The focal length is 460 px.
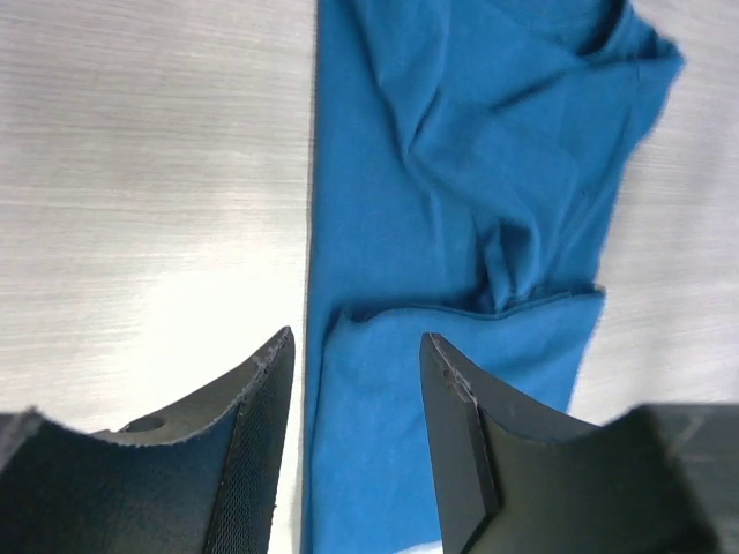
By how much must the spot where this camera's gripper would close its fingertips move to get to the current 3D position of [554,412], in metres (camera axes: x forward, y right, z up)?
(-0.071, 0.035, -0.005)

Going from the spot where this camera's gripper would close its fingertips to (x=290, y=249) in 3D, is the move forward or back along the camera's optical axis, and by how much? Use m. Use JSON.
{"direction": "forward", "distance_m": 0.099}

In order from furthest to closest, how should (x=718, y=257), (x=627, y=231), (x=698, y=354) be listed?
(x=698, y=354)
(x=718, y=257)
(x=627, y=231)

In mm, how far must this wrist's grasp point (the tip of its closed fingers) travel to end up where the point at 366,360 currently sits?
142

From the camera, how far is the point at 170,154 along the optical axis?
20.9 cm

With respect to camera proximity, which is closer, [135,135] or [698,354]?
[135,135]

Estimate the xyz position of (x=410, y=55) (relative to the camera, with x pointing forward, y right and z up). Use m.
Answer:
(0.236, 0.021, 0.117)

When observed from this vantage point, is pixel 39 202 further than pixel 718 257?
No

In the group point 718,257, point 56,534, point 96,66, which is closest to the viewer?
point 56,534

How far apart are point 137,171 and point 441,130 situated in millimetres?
160

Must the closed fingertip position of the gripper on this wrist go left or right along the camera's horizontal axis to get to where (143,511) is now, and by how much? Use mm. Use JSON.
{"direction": "left", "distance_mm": 22}

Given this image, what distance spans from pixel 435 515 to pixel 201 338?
0.243 metres

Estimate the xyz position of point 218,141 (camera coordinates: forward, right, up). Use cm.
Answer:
(21.7, -7.3, 6.6)

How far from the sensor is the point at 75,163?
195 millimetres

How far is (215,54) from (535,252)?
0.214 m

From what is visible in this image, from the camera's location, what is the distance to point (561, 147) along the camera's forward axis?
0.986ft

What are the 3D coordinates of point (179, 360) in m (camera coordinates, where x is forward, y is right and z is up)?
(0.240, -0.102, -0.043)

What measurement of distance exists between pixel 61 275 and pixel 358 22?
186mm

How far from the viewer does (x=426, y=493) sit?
34.8 cm

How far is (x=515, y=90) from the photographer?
0.272m

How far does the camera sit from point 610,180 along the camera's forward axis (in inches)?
13.00

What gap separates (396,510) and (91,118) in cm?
31.9

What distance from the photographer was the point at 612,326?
39.2cm

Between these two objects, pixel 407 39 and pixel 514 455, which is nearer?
pixel 514 455

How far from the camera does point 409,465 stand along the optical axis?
33.4 centimetres

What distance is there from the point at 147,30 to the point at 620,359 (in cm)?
43.2

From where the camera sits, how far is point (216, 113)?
0.212 meters
